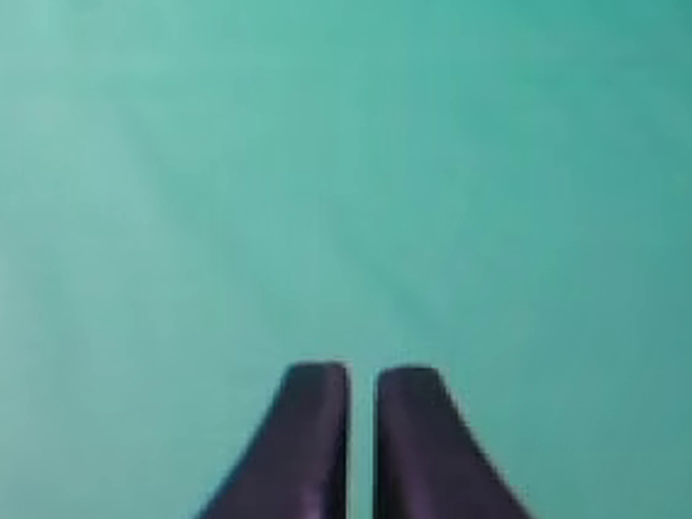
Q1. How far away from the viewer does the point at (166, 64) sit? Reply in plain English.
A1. The camera is 39.1 centimeters from the point at (166, 64).

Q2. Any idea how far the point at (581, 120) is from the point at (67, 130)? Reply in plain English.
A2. My estimate is 15.8 centimeters.

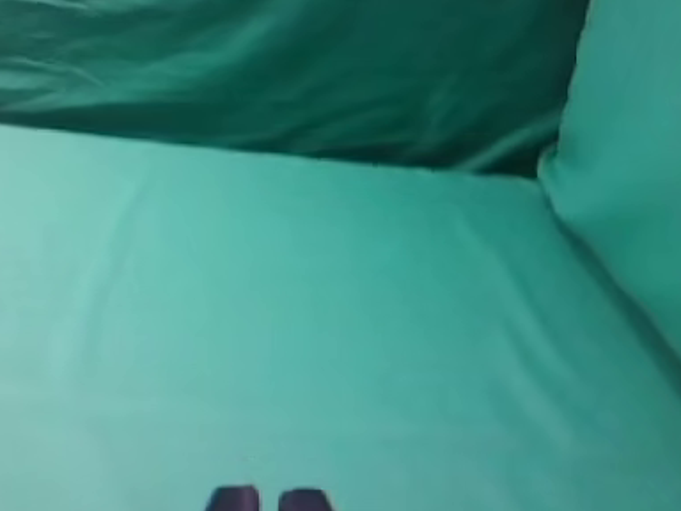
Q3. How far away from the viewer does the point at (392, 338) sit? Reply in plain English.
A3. The camera is 49.1 centimeters from the point at (392, 338).

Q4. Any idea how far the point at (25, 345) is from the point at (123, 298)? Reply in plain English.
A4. My estimate is 6.8 centimeters.

